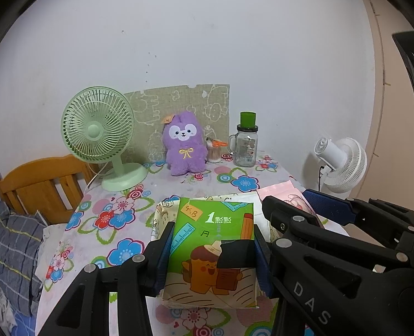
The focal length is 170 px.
Operator: Please compute the straight-line distance between the purple plush at (x=183, y=143) and the beige printed board at (x=181, y=103).
[A] 66 millimetres
[B] 41 millimetres
[C] 108 millimetres
[D] 176 millimetres
Robot: [D]
Operator: Note to self: check how much farther the small cup at (x=215, y=153) is from the camera than the surface at (x=279, y=255).
[A] 1007 millimetres
[B] 316 millimetres
[C] 564 millimetres
[D] 1798 millimetres
Robot: [C]
Operator: Which is further off, the purple plush at (x=183, y=143) or the green fan at (x=99, y=133)?
[A] the green fan
[B] the purple plush
Robot: [B]
Operator: Is the green tissue pack at (x=214, y=249) farther from the camera than the beige printed board at (x=181, y=103)?
[A] No
[B] Yes
Robot: [A]
Operator: Which of the surface at (x=201, y=212) or the surface at (x=125, y=58) is the shorter distance from the camera?
[A] the surface at (x=201, y=212)
[B] the surface at (x=125, y=58)
Robot: [A]
Operator: How far is the surface at (x=70, y=187) from where the picture was taken?
[A] 599 millimetres
[B] 974 millimetres
Robot: [A]
Operator: Which sits further from the lens, the surface at (x=203, y=316) or the surface at (x=266, y=165)?
[A] the surface at (x=203, y=316)
[B] the surface at (x=266, y=165)
Robot: [B]
Operator: If I drew a straight line from the small cup at (x=215, y=153) to the green tissue pack at (x=214, y=249), how long would it be?
[A] 132 millimetres
[B] 268 millimetres
[C] 1095 millimetres
[D] 542 millimetres
Robot: [D]
